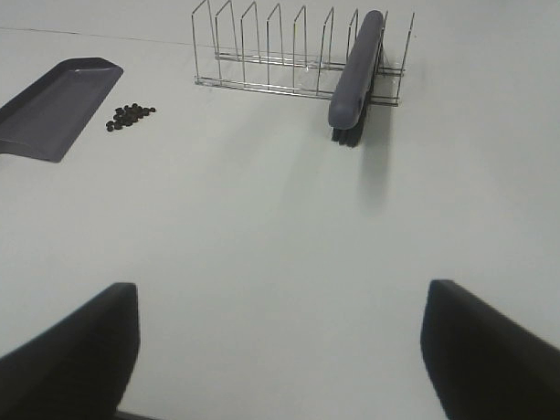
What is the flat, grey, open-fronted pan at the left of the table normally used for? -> It is normally used for collecting swept-up dirt or debris.
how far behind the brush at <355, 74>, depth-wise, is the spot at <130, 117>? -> Taking the brush at <355, 74> as the reference, the spot at <130, 117> is farther away by 132 millimetres.
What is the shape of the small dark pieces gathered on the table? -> Small and roundish
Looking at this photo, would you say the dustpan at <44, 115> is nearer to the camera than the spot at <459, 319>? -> No
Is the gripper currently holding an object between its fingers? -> No, it is not.
